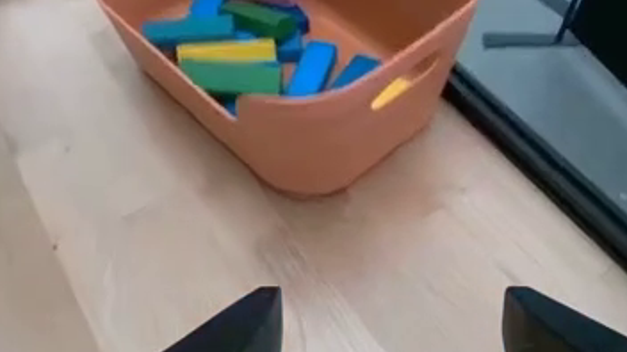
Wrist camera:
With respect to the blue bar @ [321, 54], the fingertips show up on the right side of the frame.
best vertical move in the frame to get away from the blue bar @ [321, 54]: down
